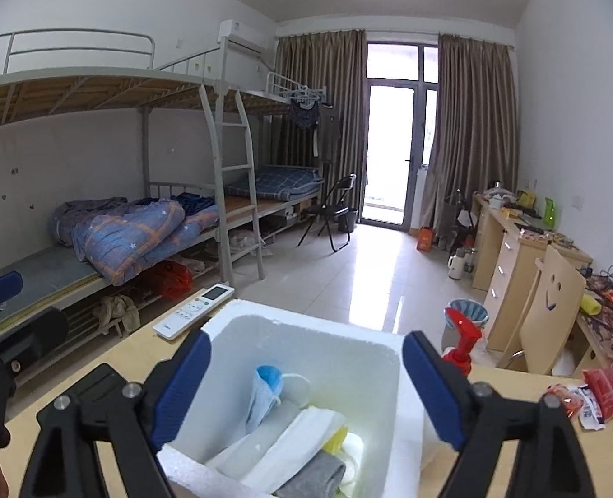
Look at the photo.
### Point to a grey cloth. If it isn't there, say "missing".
(315, 479)

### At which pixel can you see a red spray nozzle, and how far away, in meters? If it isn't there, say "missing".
(462, 334), 0.163 metres

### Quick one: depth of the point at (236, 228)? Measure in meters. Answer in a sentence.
In camera coordinates, the point at (236, 228) has a depth of 2.438 metres.

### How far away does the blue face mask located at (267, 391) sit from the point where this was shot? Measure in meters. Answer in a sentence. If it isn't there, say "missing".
The blue face mask located at (267, 391) has a depth from the camera of 0.219 metres.

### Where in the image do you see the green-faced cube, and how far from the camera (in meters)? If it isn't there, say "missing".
missing

